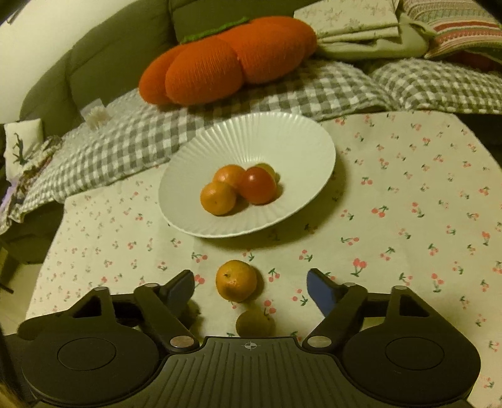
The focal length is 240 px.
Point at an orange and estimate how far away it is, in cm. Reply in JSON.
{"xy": [236, 280], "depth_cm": 18.6}
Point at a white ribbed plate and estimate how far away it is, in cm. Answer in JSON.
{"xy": [251, 135], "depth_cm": 31.6}
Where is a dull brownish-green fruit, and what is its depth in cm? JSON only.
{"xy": [256, 323], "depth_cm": 16.6}
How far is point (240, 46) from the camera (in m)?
0.28
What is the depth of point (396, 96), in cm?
31.7
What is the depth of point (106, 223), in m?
0.33
